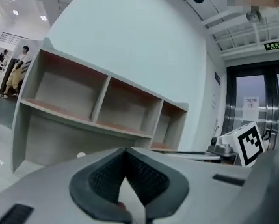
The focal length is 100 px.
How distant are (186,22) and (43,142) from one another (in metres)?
1.723

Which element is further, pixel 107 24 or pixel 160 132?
pixel 160 132

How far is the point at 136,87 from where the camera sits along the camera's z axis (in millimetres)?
452

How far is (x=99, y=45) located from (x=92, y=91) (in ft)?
0.871

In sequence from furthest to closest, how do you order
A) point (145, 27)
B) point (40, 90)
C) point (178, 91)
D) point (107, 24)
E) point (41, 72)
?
1. point (178, 91)
2. point (145, 27)
3. point (107, 24)
4. point (40, 90)
5. point (41, 72)

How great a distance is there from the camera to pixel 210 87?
1.285m

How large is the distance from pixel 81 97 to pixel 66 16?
0.500 meters

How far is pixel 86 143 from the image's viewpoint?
476mm

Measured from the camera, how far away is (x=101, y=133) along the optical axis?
1.670 feet

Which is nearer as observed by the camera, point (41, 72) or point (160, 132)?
point (41, 72)

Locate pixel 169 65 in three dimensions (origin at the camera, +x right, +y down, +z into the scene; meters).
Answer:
(0.258, -0.373, 0.741)

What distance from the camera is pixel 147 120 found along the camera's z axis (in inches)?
23.53

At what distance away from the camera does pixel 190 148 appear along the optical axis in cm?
104.8

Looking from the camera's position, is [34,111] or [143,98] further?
[143,98]

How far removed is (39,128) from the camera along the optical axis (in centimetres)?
33.6

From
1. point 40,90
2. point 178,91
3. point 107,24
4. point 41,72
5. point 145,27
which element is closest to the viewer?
point 41,72

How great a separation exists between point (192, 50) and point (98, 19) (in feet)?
3.296

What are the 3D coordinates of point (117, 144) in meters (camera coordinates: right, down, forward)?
(-0.125, 0.195, 0.569)

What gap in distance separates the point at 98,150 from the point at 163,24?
110.4 centimetres

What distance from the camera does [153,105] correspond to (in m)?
0.583

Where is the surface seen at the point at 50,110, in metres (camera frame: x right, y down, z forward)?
(-0.319, 0.005, 0.269)

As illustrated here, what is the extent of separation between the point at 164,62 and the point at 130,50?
11.68 inches

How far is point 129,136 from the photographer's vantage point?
1.940 ft
